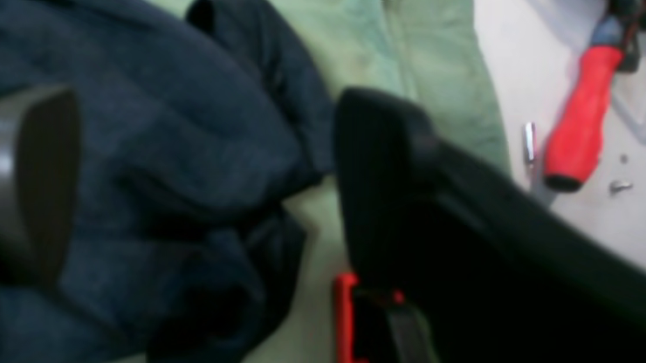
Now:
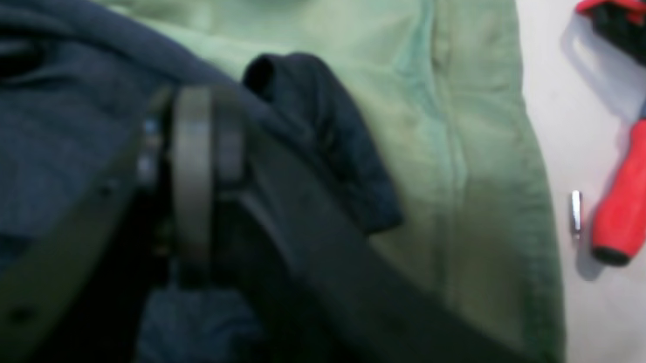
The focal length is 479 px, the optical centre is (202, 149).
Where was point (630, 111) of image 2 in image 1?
[580, 39]
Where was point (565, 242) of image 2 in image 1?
[519, 172]
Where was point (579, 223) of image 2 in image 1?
[532, 153]
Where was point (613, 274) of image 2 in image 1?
[565, 200]
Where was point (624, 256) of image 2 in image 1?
[576, 182]
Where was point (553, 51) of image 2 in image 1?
out of view
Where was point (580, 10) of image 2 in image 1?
out of view
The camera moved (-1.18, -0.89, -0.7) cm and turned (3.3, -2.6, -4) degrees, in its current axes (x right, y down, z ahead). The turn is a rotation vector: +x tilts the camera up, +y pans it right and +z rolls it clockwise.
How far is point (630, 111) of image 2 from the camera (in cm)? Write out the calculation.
Same point in image 1: (580, 39)
Lens distortion: small
Without the rotation = (580, 39) rotated by (-3.3, 2.6, 4) degrees = (619, 92)
Disparity in y = 92 - 111 = -19 px
Pixels from centre = 92 - 149 = -57 px
Depth = (focal length · move down - pixels from centre · move ahead) / disparity = (479 · (-0.89) - (-57) · (-0.7)) / (-19) = (-426.31 - 39.9) / (-19) = -466.21 / (-19) = 24.5 cm
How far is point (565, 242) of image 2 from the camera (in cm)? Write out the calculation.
Same point in image 1: (519, 172)
Lens distortion: small
Without the rotation = (519, 172) rotated by (-3.3, 2.6, 4) degrees = (550, 225)
Disparity in y = 225 - 242 = -17 px
Pixels from centre = 225 - 149 = 76 px
Depth = (focal length · move down - pixels from centre · move ahead) / disparity = (479 · (-0.89) - 76 · (-0.7)) / (-17) = (-426.31 - (-53.2)) / (-17) = -373.11 / (-17) = 21.9 cm
